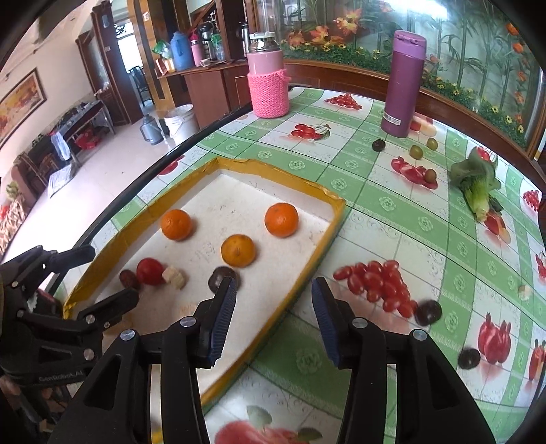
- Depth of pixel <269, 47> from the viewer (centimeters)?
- about 27.2 cm
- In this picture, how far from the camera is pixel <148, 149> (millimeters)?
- about 1912 mm
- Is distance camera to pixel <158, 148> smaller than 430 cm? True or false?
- true
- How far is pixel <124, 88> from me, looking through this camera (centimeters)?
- about 218.9 cm
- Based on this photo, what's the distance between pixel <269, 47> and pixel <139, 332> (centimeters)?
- about 46.2 cm
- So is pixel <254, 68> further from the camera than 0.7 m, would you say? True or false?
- false
